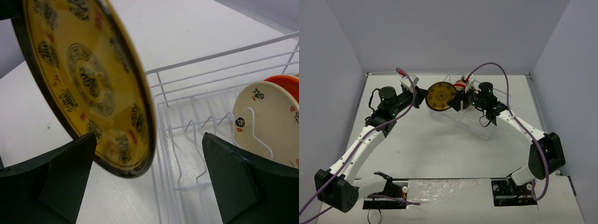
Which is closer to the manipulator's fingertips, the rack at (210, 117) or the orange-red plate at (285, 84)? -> the orange-red plate
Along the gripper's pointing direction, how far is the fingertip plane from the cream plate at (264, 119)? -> 3.4 in
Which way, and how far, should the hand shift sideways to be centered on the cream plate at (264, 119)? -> 6.7 in to the right
